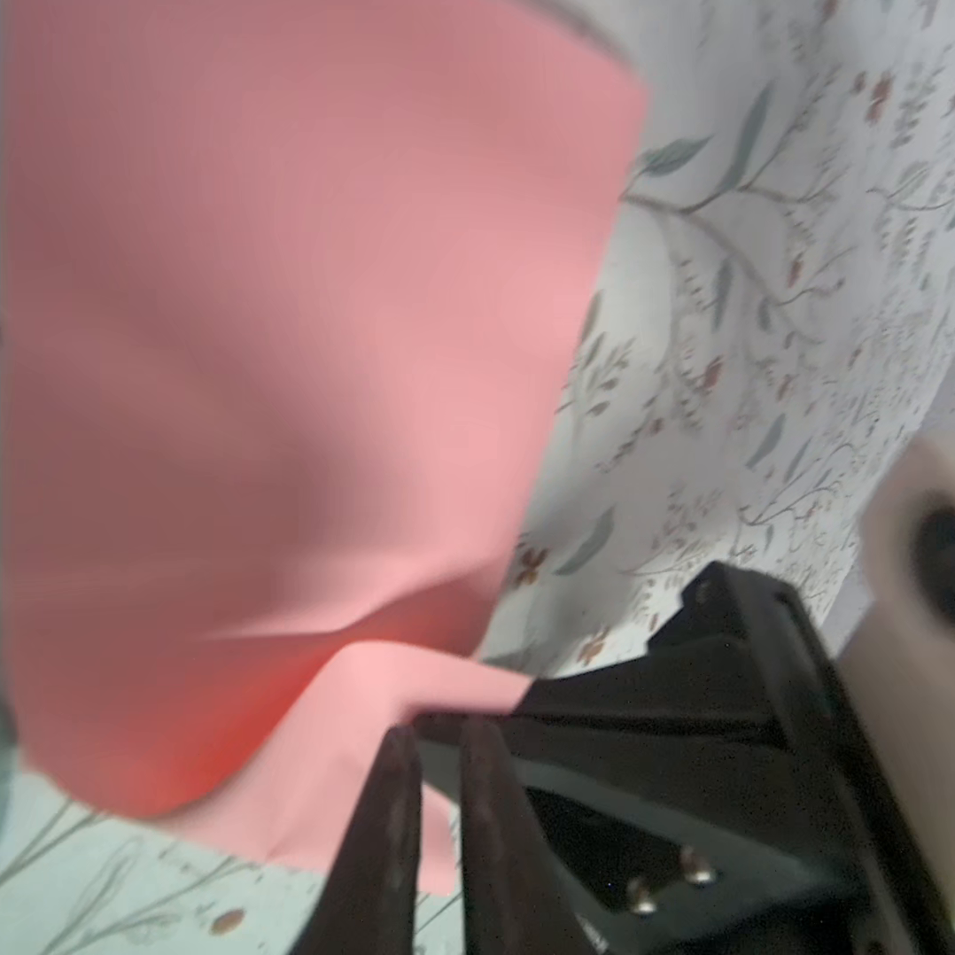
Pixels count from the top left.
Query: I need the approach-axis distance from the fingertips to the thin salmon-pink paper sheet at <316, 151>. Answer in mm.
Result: Around 23 millimetres to go.
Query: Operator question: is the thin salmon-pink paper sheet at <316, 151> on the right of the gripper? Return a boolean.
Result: false
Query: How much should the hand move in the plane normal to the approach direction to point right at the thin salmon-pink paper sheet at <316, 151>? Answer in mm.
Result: The gripper should go 16 millimetres left and 82 millimetres up.
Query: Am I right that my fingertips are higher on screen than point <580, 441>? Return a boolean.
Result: False.
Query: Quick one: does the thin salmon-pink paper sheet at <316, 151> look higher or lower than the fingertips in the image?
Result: In the image, the thin salmon-pink paper sheet at <316, 151> appears higher than the fingertips.
